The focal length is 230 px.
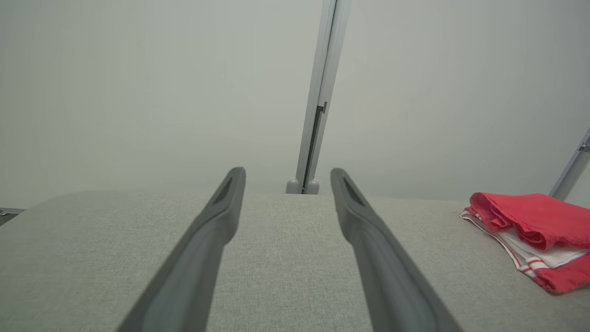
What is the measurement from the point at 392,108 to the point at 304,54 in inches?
12.43

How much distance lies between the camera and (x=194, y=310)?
5.7 centimetres

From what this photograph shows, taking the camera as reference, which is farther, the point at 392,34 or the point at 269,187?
the point at 269,187

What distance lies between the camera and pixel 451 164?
2.641ft

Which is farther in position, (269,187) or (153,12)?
(269,187)

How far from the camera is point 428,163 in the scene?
79.6 centimetres

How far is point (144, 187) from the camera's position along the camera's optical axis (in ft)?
2.389

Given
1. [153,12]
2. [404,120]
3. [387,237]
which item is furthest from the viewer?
[404,120]

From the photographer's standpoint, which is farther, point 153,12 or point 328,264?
point 153,12

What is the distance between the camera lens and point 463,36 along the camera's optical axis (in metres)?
0.631

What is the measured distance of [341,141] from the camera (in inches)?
28.93

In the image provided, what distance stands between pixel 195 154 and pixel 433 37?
2.555 feet

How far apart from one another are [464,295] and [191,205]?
404 millimetres

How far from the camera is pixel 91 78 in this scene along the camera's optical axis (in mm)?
584

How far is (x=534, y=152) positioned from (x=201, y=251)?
3.886 feet

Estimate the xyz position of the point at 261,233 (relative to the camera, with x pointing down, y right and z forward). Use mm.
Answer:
(108, -48, 326)

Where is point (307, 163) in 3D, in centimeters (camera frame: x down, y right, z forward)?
(1.6, 4.6, 77.2)

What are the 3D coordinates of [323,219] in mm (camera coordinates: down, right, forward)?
(100, 48, 377)

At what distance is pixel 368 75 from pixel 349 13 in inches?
6.73

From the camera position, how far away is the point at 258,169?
74.3cm

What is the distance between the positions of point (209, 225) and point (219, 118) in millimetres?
635

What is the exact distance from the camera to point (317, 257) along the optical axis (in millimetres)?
291

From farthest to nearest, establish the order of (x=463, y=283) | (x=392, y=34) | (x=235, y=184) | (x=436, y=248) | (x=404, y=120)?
1. (x=404, y=120)
2. (x=392, y=34)
3. (x=436, y=248)
4. (x=463, y=283)
5. (x=235, y=184)
